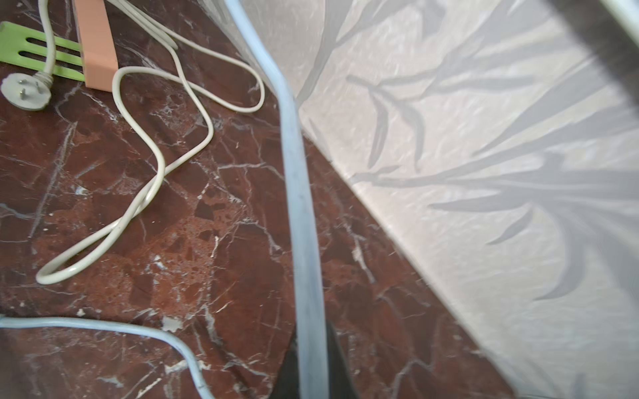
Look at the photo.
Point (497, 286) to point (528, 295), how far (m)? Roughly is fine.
~0.04 m

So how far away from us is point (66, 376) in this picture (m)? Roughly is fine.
0.19 m, roughly.

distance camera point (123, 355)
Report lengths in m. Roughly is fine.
The depth is 0.22 m.

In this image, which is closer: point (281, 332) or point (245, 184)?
Pretty sure it's point (281, 332).

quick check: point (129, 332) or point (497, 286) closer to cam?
Going with point (129, 332).

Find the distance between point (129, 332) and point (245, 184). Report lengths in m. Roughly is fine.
Approximately 0.21 m.

